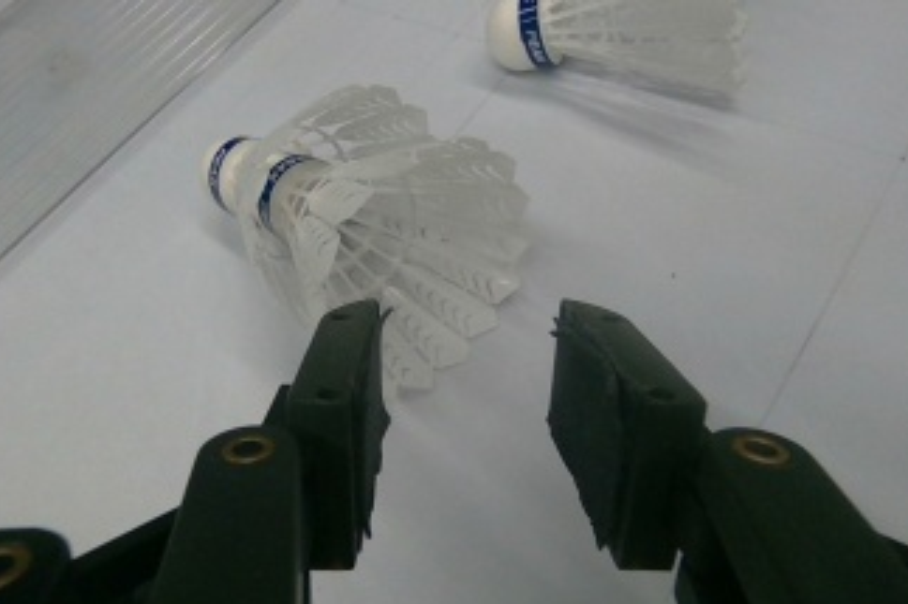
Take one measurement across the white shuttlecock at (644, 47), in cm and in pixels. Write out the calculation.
True size ≈ 7.6 cm
Edges: (490, 47), (737, 47)
Size in the image = 737 - 490 = 247 px
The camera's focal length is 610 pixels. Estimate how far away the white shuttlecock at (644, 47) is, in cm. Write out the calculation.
Depth = focal length * true size / size in the image = 610 * 7.6 / 247 = 18.8 cm
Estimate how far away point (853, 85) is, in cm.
18.2
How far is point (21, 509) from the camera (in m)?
0.173
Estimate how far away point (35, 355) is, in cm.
19.9
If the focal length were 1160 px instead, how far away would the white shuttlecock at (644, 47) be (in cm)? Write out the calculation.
Depth = focal length * true size / size in the image = 1160 * 7.6 / 247 = 35.7 cm
